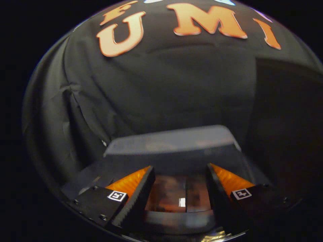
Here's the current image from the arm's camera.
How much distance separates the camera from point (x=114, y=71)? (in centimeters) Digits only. 46.7
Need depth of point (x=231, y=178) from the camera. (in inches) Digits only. 3.6
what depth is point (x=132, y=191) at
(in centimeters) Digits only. 8.9
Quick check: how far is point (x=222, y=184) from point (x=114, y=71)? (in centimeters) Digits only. 60.6
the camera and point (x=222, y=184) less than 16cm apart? Yes
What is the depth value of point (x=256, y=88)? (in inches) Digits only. 13.6
